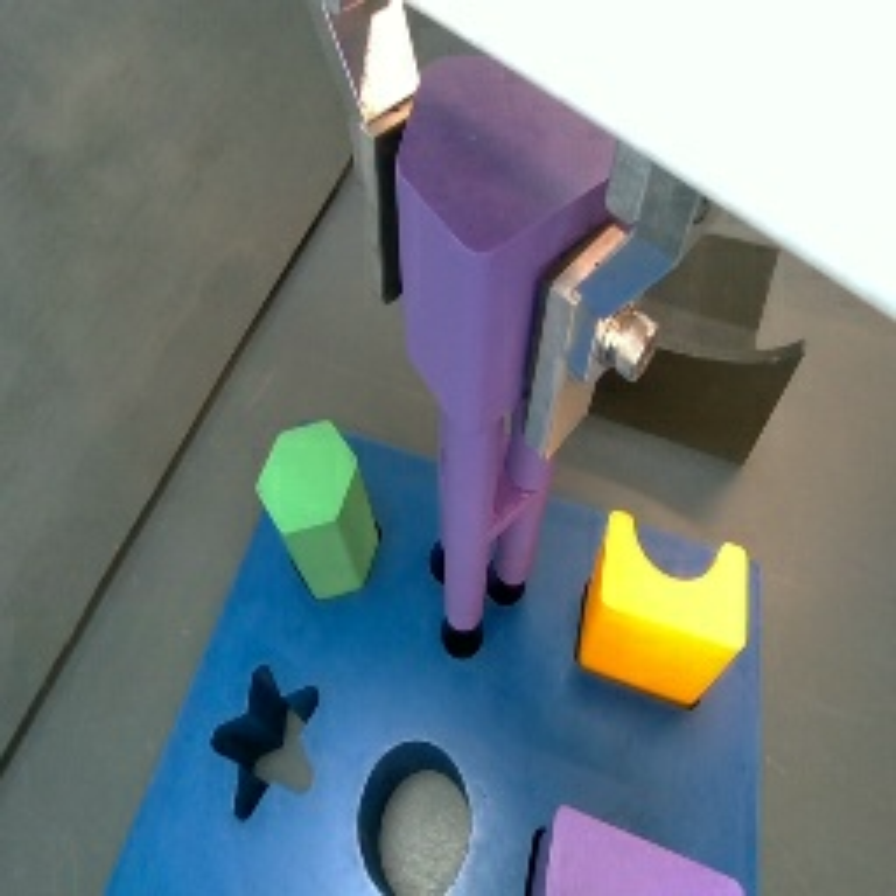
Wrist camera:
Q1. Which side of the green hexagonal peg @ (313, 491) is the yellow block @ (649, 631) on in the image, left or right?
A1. right

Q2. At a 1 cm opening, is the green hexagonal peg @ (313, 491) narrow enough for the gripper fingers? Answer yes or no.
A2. No.

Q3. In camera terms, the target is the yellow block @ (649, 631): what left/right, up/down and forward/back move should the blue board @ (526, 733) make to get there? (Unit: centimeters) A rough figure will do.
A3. 4 right, 4 up, 3 back

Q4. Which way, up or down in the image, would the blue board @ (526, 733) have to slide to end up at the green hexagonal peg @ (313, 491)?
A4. up

